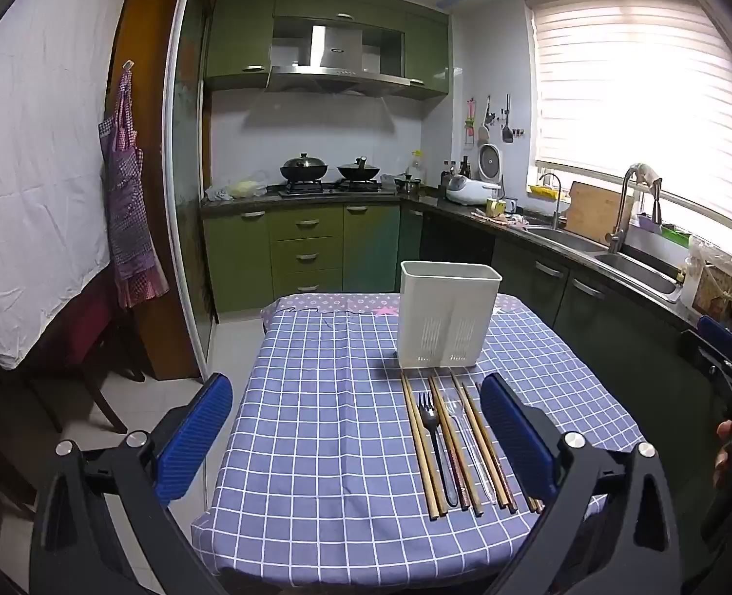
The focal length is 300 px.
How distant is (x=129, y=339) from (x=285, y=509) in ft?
4.904

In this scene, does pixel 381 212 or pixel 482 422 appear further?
pixel 381 212

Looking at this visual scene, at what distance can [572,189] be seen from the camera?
125.3cm

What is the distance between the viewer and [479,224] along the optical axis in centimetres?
126.8

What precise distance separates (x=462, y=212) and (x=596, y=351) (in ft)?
3.118

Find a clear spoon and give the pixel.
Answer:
(466, 435)

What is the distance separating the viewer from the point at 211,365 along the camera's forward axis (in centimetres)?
147.5

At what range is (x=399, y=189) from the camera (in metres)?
2.110

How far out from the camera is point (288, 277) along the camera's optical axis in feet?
6.212

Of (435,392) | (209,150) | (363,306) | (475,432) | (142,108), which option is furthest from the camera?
(209,150)

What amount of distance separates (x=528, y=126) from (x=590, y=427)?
1.765 meters

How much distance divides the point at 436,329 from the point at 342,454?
0.222m

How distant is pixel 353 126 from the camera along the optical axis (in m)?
2.108

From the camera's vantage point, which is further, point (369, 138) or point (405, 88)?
point (369, 138)

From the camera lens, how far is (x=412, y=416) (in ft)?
1.216

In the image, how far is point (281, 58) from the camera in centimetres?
166.3

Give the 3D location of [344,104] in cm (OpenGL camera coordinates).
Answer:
(-15.7, 151.5, -200.3)

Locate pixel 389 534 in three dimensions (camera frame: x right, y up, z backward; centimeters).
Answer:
(2.5, -22.8, -22.1)
